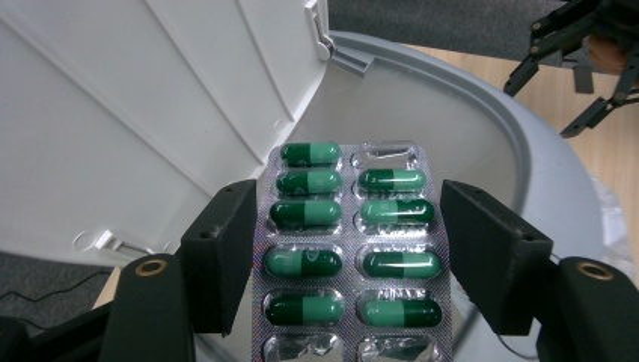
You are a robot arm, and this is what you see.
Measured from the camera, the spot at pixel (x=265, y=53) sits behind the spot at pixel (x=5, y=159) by 70 mm.
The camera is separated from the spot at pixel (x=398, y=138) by 203 mm.
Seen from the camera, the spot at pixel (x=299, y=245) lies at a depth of 85 mm.
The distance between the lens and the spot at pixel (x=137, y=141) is 121 mm.
